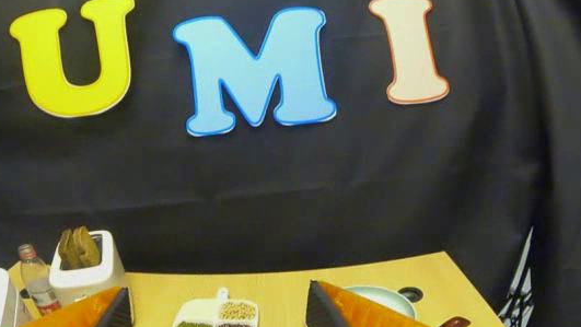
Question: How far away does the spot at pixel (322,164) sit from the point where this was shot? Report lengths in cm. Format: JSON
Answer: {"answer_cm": 81.9}

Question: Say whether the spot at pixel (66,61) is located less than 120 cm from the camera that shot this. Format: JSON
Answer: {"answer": true}

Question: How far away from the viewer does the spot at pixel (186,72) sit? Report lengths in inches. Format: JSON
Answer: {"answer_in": 28.5}

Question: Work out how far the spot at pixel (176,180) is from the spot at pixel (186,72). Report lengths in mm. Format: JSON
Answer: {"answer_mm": 280}

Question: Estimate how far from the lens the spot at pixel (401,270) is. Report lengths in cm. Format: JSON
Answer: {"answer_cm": 74.1}

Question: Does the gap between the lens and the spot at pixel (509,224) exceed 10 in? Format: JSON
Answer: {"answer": true}

